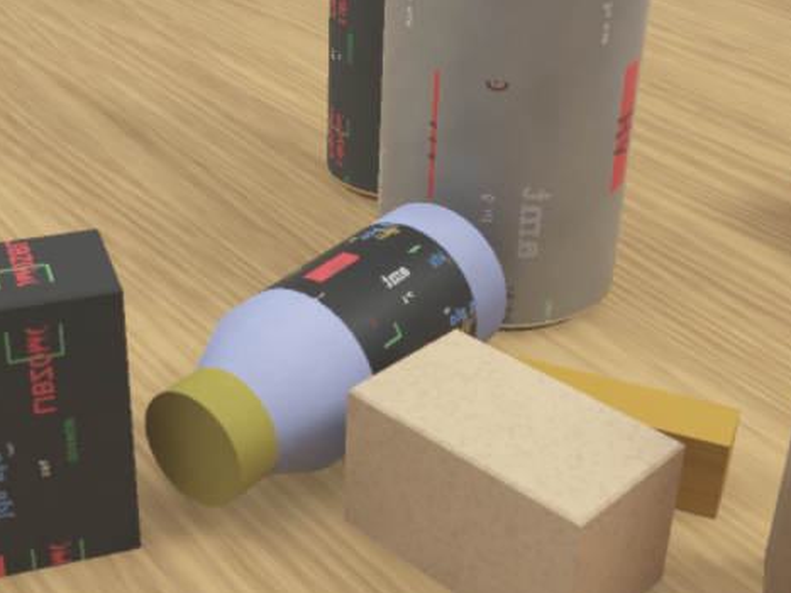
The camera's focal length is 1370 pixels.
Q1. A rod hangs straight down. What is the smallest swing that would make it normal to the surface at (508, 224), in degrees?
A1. 90°

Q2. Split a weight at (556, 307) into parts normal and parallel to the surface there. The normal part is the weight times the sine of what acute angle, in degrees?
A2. 0°

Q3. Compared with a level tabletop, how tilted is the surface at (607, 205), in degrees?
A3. 90°

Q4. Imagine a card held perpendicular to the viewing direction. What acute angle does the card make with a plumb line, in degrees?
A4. 31°

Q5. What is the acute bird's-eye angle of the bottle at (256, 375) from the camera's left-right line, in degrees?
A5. 55°

